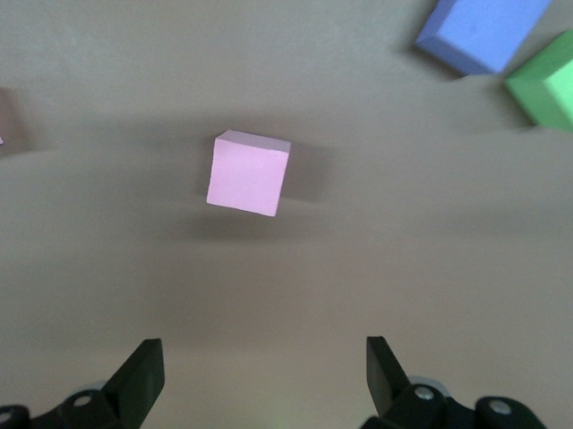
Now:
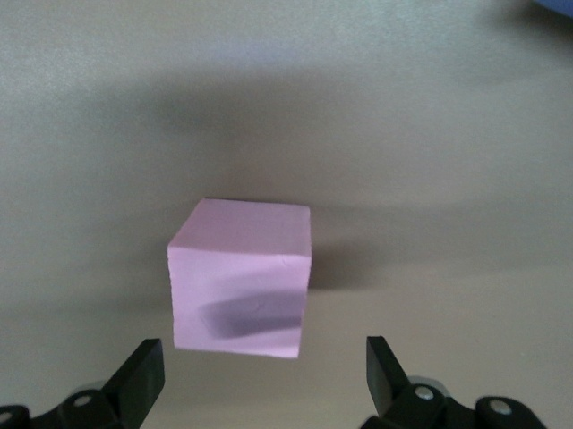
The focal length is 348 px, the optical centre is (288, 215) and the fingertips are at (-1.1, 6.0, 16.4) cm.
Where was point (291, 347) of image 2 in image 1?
[272, 208]
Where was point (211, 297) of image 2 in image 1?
[233, 170]
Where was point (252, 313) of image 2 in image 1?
[253, 183]
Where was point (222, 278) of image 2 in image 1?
[240, 159]
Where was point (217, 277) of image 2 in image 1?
[238, 158]
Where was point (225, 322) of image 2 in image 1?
[237, 187]
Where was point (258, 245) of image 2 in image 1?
[261, 146]
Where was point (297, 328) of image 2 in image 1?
[276, 195]
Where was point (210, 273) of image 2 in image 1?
[234, 155]
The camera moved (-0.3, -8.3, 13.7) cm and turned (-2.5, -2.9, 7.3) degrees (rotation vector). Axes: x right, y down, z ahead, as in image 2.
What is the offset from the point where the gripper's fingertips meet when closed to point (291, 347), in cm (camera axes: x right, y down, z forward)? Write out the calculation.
Same point in image 1: (272, 208)
Lens distortion: small
Without the rotation = (272, 208) rotated by (2.5, 2.9, -7.3) degrees = (288, 194)
Parallax in y = 194 - 347 = -153 px
Pixels from centre = 194 - 215 = -21 px
Depth = (focal length * move down - pixels from centre * move ahead) / parallax = (348 * (-8.3) - (-21) * 13.7) / (-153) = (-2888.4 - (-287.7)) / (-153) = -2600.7 / (-153) = 17.0 cm
Right of the camera = (x - centre x) * depth / focal length = (291 - 288) * 17.0 / 348 = 0.1 cm
Down from the camera = (y - centre y) * depth / focal length = (347 - 215) * 17.0 / 348 = 6.4 cm
Offset = (right, down, depth) - fingertips = (0.1, 6.4, 17.0) - (-1.1, 6.0, 16.4) = (1.2, 0.4, 0.6) cm
If I closed now, would that point be between the fingertips? maybe
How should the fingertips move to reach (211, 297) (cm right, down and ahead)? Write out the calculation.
Same point in image 1: (233, 170)
Lens distortion: small
Without the rotation = (233, 170) rotated by (2.5, 2.9, -7.3) degrees = (244, 161)
Parallax in y = 161 - 297 = -136 px
Pixels from centre = 161 - 215 = -54 px
Depth = (focal length * move down - pixels from centre * move ahead) / parallax = (348 * (-8.3) - (-54) * 13.7) / (-136) = (-2888.4 - (-739.8)) / (-136) = -2148.6 / (-136) = 15.8 cm
Right of the camera = (x - centre x) * depth / focal length = (211 - 288) * 15.8 / 348 = -3.5 cm
Down from the camera = (y - centre y) * depth / focal length = (297 - 215) * 15.8 / 348 = 3.7 cm
Offset = (right, down, depth) - fingertips = (-3.5, 3.7, 15.8) - (-1.1, 6.0, 16.4) = (-2.4, -2.3, -0.6) cm
If I closed now, would that point be between the fingertips? no
